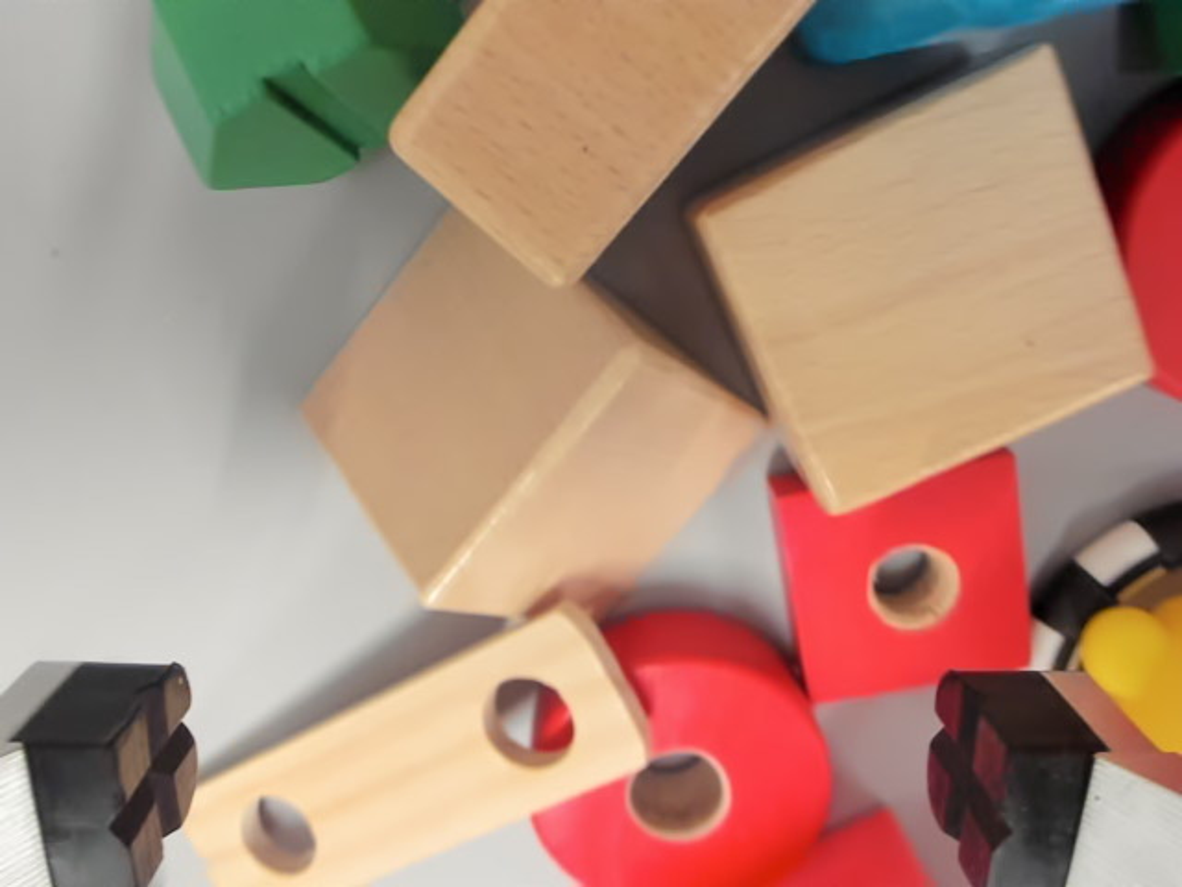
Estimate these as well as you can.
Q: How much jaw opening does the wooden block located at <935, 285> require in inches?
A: about 1.8 in
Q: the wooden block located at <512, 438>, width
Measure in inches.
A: about 2.1 in
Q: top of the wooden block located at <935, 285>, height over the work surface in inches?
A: about 0.9 in
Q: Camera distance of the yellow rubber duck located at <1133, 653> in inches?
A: about 5.4 in
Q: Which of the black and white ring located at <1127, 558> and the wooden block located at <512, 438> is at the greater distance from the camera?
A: the black and white ring
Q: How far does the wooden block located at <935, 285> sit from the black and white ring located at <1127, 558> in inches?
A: about 2.3 in
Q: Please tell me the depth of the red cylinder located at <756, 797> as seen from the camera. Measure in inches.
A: about 5.7 in
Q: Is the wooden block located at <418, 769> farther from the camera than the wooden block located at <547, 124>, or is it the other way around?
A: the wooden block located at <418, 769>
